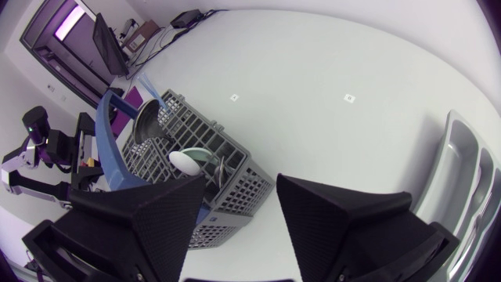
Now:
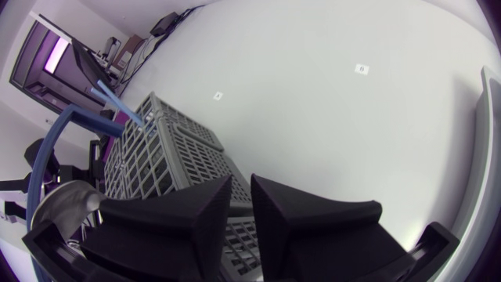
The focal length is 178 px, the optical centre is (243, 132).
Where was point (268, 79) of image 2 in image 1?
[277, 92]
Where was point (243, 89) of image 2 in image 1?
[255, 96]
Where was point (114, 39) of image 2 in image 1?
[133, 21]
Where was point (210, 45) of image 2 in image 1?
[231, 51]
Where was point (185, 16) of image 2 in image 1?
[208, 16]
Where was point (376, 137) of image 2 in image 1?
[349, 148]
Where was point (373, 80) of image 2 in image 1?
[355, 107]
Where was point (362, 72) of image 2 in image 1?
[349, 100]
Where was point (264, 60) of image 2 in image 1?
[276, 76]
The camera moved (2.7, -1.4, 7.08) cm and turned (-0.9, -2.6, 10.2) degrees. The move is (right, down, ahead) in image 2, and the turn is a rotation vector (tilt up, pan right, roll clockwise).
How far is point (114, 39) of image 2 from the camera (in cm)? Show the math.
Match in image 1: (133, 21)
Lens distortion: too large to triangulate
Estimated depth ≈ 92.7 cm
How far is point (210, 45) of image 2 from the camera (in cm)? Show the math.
Match in image 1: (231, 51)
Lens distortion: too large to triangulate
Estimated depth ≈ 40.9 cm
